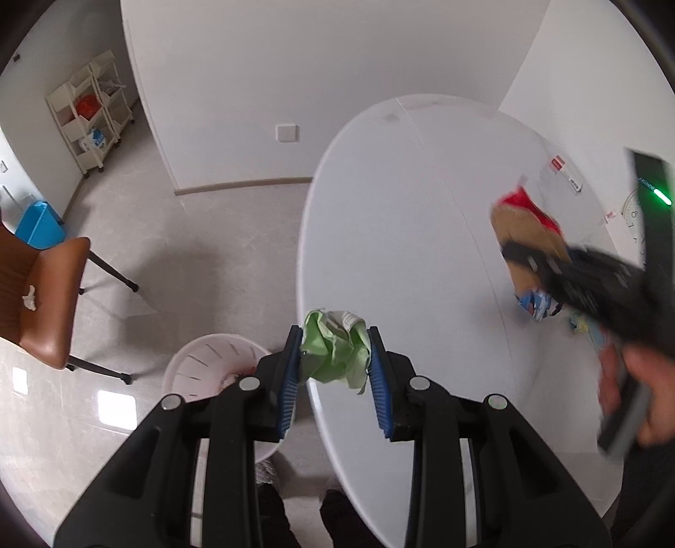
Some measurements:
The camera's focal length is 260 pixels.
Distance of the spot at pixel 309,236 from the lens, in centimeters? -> 28.9 centimeters
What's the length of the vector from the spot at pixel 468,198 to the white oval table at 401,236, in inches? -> 6.2 inches
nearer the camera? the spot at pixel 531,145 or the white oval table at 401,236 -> the white oval table at 401,236
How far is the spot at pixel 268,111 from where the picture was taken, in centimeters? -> 89.9 centimeters
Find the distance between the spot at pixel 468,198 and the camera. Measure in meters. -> 0.358 meters
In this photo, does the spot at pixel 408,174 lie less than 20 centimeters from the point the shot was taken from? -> no
